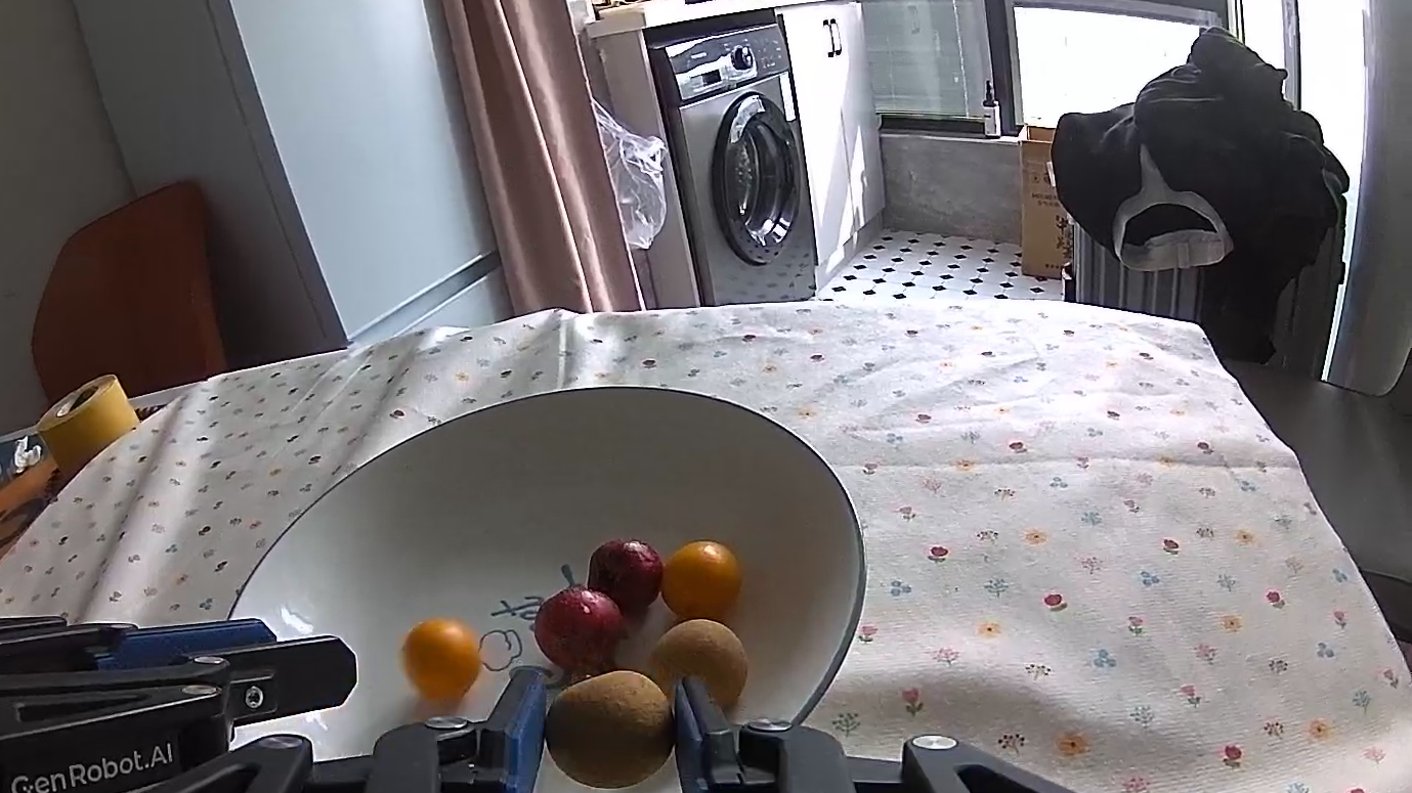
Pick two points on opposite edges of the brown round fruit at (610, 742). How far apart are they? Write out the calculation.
Actual span ~ 2.0 cm
Opposite edges: (600, 675), (618, 787)
Span in pixels = sqrt((618 - 600)**2 + (787 - 675)**2) = 113 px
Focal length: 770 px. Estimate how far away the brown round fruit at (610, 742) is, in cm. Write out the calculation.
Distance = focal length * actual span / span in pixels = 770 * 2.0 / 113 = 13.6 cm
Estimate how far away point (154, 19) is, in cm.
79.4
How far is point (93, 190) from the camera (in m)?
1.05
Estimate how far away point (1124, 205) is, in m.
0.81
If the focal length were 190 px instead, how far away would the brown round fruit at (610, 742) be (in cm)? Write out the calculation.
Distance = focal length * actual span / span in pixels = 190 * 2.0 / 113 = 3.4 cm
